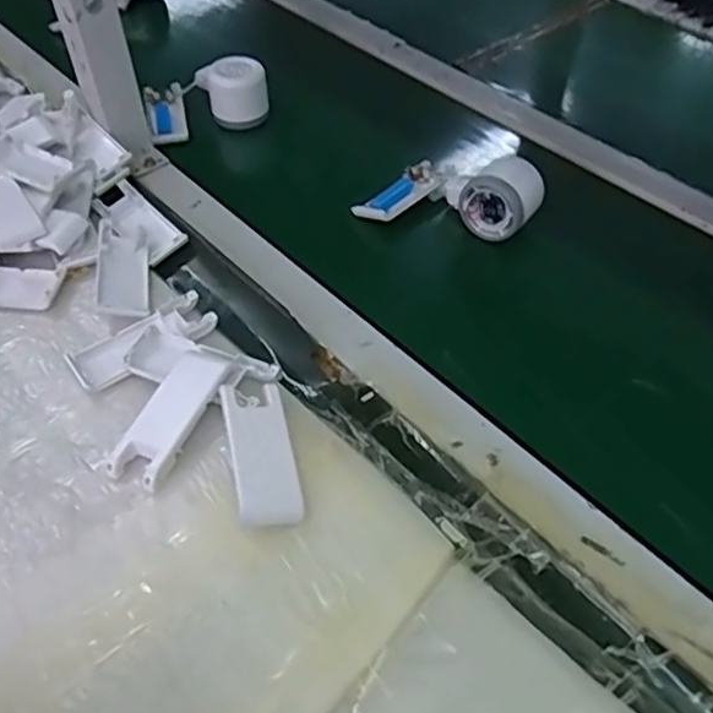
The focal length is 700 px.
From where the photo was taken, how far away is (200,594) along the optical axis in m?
0.393

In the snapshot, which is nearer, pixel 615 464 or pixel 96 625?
pixel 96 625

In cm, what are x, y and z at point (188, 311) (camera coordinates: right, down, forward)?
(-12.8, -3.4, 53.5)

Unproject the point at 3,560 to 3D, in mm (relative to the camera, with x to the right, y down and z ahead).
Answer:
(-206, 119, 412)

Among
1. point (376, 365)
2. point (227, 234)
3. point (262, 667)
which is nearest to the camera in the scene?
point (262, 667)

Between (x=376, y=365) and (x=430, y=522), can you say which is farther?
(x=376, y=365)

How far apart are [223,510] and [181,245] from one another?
250 millimetres

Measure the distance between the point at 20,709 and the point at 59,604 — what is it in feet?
0.182

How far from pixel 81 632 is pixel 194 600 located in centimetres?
6.1

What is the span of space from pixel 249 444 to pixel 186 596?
0.096 metres

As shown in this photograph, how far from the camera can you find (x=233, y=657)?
374mm

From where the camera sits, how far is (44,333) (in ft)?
1.712

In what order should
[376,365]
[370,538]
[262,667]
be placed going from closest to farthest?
[262,667]
[370,538]
[376,365]

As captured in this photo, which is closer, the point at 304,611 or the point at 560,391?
the point at 304,611

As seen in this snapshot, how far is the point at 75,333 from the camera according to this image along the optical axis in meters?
0.517

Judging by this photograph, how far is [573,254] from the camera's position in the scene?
1.967 ft

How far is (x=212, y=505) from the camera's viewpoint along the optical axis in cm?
42.7

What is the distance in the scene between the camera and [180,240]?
58.0cm

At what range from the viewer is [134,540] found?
16.39 inches

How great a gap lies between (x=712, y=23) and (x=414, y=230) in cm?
55.3

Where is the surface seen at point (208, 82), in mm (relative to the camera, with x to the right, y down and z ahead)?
(-151, -280, 722)

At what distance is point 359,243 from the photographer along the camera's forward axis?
2.142 ft

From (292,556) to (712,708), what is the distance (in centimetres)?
23.5
